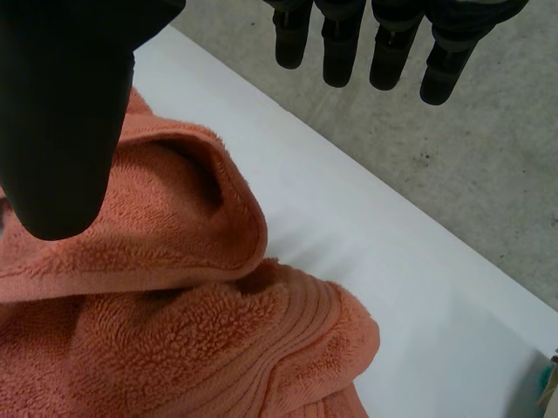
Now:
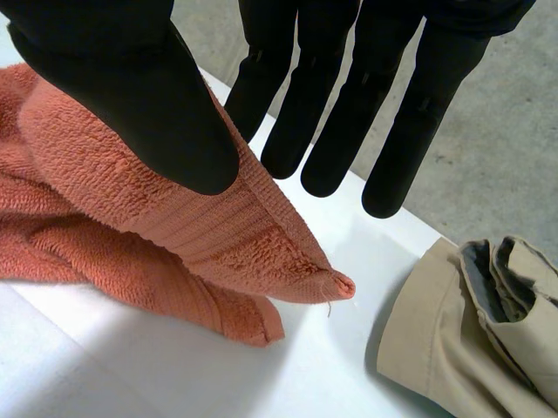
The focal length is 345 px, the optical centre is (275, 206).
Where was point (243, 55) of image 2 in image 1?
[330, 98]
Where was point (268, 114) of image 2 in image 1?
[353, 160]
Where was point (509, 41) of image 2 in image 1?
out of view
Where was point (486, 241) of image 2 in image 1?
out of view
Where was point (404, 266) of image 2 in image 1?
[519, 360]
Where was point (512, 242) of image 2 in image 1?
out of view
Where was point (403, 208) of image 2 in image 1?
[505, 274]
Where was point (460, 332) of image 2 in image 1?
out of view
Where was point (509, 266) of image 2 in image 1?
out of view
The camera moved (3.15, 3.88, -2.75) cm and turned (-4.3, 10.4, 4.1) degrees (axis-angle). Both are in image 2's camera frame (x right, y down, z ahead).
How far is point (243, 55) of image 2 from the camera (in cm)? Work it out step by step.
In image 1: (330, 98)
Lens distortion: small
Without the rotation = (330, 98) rotated by (4.3, -10.4, -4.1) degrees = (259, 69)
Parallax in x = 259 − 243 = 16 px
Pixels from centre = 259 − 275 = -16 px
Depth = (focal length × move right − pixels from centre × move ahead) / parallax = (345 × 3.15 − (-16) × (-2.75)) / 16 = (1086.75 − 44) / 16 = 1042.75 / 16 = 65.2 cm
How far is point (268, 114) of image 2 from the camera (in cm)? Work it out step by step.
In image 1: (353, 160)
Lens distortion: small
Without the rotation = (353, 160) rotated by (4.3, -10.4, -4.1) degrees = (285, 131)
Parallax in x = 285 − 268 = 17 px
Pixels from centre = 285 − 275 = 10 px
Depth = (focal length × move right − pixels from centre × move ahead) / parallax = (345 × 3.15 − 10 × (-2.75)) / 17 = (1086.75 − (-27.5)) / 17 = 1114.25 / 17 = 65.5 cm
